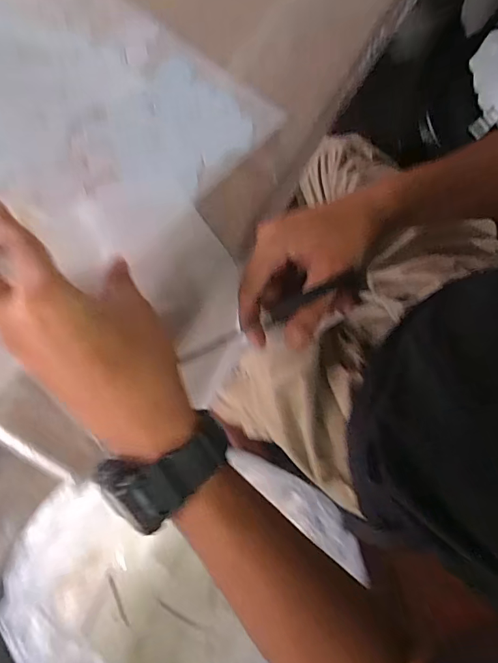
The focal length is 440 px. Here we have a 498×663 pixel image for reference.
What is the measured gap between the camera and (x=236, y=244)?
1.055 ft

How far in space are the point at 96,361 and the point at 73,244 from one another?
13.3cm

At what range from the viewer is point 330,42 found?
37.0cm

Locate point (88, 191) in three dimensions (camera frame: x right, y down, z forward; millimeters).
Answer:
(-119, -104, 329)

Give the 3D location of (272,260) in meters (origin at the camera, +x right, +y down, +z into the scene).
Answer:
(0.016, -0.048, 0.303)

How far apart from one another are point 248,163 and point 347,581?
11.45 inches

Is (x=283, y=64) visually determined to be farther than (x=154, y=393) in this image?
Yes

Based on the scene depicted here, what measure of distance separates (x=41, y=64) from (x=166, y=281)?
0.224 metres

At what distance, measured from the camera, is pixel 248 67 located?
0.357 meters

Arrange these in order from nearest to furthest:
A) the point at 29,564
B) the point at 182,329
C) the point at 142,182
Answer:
the point at 182,329, the point at 142,182, the point at 29,564

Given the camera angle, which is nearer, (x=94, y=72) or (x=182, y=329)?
(x=182, y=329)

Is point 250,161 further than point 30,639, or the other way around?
point 30,639

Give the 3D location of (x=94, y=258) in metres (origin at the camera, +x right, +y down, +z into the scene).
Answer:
(-0.108, -0.051, 0.307)

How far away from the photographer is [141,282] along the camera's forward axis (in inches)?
12.06

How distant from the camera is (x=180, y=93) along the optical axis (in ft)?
1.163

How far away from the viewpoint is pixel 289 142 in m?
0.338

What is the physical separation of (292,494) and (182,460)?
48.5 centimetres

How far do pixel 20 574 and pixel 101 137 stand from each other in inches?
26.73

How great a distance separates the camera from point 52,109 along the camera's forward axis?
0.351 metres

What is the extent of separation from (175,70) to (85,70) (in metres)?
0.076

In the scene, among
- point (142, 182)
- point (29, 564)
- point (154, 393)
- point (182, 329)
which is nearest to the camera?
point (154, 393)

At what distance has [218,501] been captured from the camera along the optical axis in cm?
25.3

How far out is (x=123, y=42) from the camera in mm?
364
